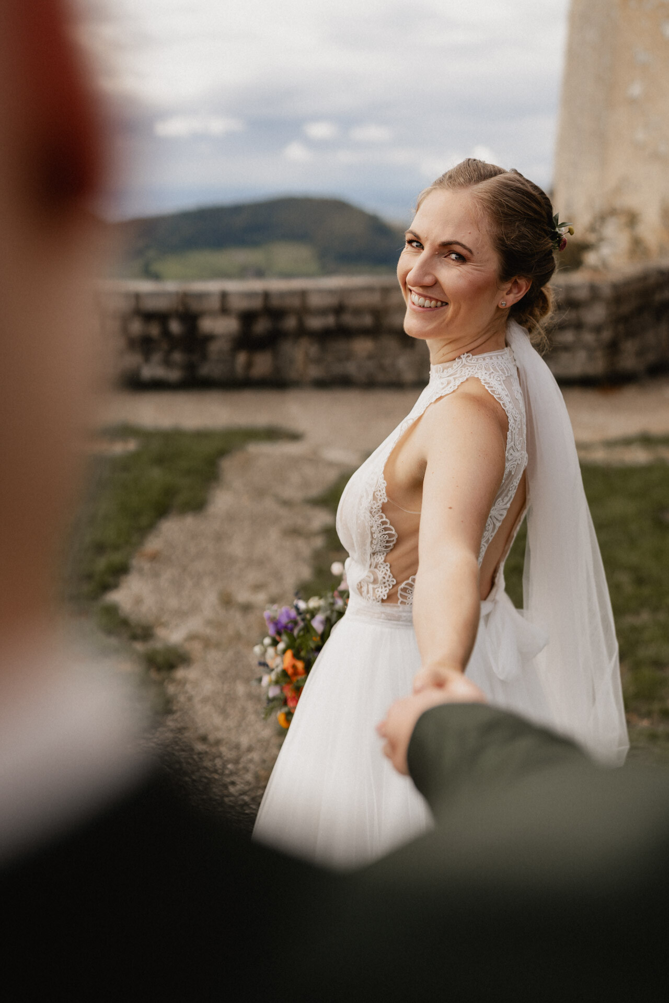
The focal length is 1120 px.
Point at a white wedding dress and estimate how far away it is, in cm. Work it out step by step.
Location: (503, 660)
Endpoints: (318, 861), (563, 403)
Size in the image = √((563 - 318)² + (861 - 403)²) = 519 px
True size ≈ 71.0 cm
Depth = focal length × true size / size in the image = 1120 × 71.0 / 519 = 153.2 cm
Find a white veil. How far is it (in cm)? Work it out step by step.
Location: (567, 573)
Endpoints: (516, 323), (600, 759)
Size in the image = √((600 - 516)² + (759 - 323)²) = 444 px
True size ≈ 66.9 cm
Depth = focal length × true size / size in the image = 1120 × 66.9 / 444 = 168.8 cm
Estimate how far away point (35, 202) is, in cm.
70.8
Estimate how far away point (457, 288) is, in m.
1.41
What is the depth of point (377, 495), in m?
1.45
